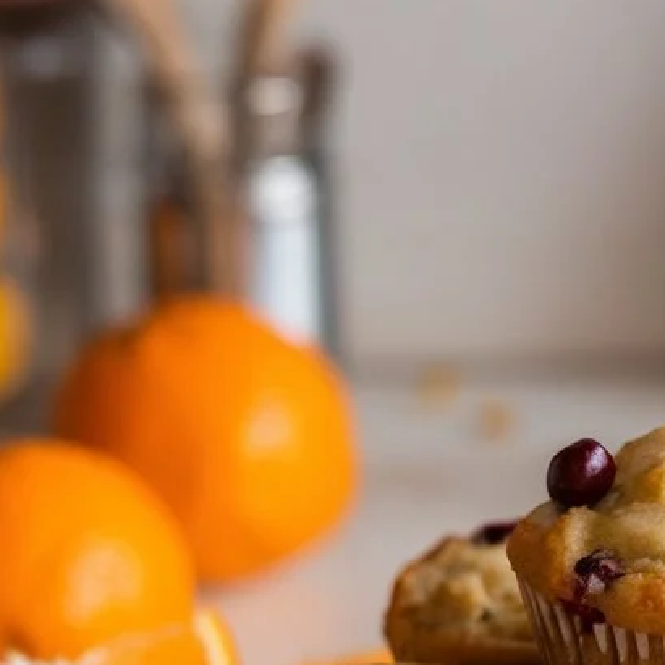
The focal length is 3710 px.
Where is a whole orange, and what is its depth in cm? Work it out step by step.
Position in the image: (220, 429)
Edge pixels: (99, 335), (340, 518)
Span in the image = sqrt((340 - 99)^2 + (518 - 335)^2) = 303 px
Physical span: about 8.1 cm
Distance = focal length * physical span / span in the image = 3710 * 8.1 / 303 = 99.2 cm
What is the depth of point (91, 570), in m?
0.87
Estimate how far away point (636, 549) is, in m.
0.65
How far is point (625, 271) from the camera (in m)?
1.22
